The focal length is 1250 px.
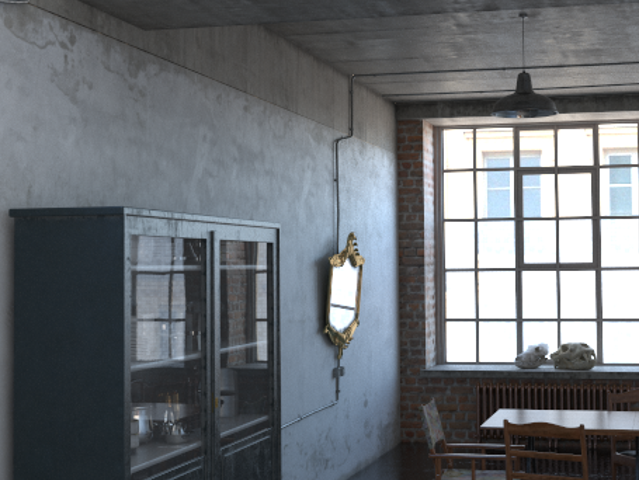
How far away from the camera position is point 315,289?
10.9 m

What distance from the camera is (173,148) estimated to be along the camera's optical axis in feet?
25.6

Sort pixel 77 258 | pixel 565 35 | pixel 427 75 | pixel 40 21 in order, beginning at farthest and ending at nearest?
pixel 427 75 → pixel 565 35 → pixel 40 21 → pixel 77 258

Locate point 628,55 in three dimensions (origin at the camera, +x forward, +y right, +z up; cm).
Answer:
(1110, 279, 167)

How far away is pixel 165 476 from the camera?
6137 millimetres

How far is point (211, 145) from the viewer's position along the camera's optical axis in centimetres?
845

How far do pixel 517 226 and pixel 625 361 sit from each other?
201cm

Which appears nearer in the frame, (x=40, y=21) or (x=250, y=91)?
(x=40, y=21)

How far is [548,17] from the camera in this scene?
9.38 metres

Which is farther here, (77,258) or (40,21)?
(40,21)

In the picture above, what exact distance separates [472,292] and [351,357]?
319 centimetres

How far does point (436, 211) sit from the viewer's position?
14.9 meters

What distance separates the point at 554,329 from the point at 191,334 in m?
8.83

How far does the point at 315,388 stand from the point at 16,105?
18.0ft

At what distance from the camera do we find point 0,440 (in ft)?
18.9

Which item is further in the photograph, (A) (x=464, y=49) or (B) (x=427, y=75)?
(B) (x=427, y=75)

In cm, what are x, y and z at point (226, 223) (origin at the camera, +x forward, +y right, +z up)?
(696, -51, 9)

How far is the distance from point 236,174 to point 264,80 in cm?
102

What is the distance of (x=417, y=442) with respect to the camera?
14.2 m

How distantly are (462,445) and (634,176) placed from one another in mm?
6101

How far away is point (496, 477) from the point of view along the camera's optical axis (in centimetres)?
915

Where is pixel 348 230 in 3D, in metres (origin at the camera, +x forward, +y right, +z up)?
(12.11, 0.29, 0.09)

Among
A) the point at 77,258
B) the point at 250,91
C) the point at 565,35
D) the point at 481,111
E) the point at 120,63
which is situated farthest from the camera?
the point at 481,111
